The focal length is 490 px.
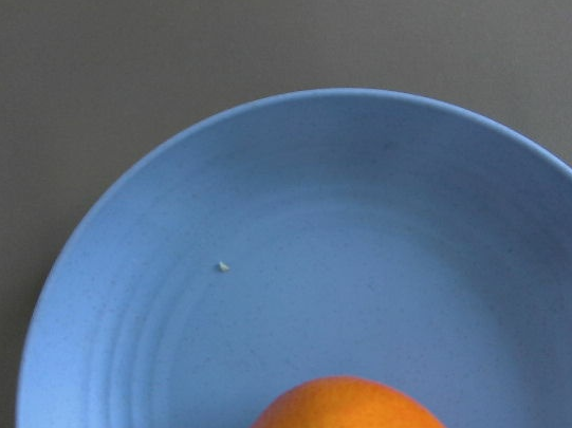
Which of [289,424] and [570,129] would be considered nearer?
[289,424]

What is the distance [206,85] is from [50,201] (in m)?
0.085

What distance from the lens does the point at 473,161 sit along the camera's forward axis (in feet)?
0.540

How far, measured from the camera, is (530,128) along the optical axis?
18.4 centimetres

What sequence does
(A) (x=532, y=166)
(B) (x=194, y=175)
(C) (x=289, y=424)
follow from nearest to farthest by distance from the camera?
1. (C) (x=289, y=424)
2. (A) (x=532, y=166)
3. (B) (x=194, y=175)

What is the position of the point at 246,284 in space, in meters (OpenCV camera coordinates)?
(-0.015, 0.028, 0.193)

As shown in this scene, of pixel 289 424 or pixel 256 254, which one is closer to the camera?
pixel 289 424

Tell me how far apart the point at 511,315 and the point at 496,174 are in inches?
2.01

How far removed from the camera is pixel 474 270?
0.574 ft

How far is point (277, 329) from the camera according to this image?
19.0 cm

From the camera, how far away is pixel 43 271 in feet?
0.701

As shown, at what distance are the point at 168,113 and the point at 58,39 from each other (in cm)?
6.3

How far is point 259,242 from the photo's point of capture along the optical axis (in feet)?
0.628

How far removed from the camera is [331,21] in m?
0.201

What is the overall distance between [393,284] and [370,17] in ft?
0.353

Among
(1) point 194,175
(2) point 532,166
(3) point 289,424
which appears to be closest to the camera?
(3) point 289,424

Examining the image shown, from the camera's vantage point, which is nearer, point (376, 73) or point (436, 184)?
point (436, 184)

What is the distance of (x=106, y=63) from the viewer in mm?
216

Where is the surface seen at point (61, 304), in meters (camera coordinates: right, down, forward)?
(-0.081, 0.033, 0.180)

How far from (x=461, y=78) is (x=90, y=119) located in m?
0.156

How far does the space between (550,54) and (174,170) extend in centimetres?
14.9

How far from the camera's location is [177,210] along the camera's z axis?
0.609ft

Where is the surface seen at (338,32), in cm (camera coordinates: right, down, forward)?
(2.2, -7.4, 20.0)
